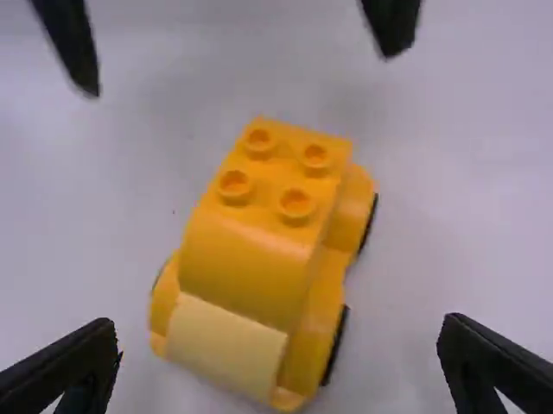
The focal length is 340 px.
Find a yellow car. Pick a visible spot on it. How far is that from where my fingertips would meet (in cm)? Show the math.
Where the fingertips would meet: pixel (280, 335), depth ≈ 9.5 cm
Yellow car: pixel (259, 259), depth ≈ 8.3 cm
Ahead = object depth - fingertip depth = 8.3 - 9.5 = -1.2 cm
Right of the fingertips ≈ -0.5 cm
Down from the fingertips ≈ -2.3 cm
Distance = sqrt(ahead^2 + right^2 + down^2) = sqrt((-1.2)^2 + (-0.5)^2 + (-2.3)^2) = 2.6 cm
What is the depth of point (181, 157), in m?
0.172
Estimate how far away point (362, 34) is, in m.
0.236
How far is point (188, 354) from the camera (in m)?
0.094
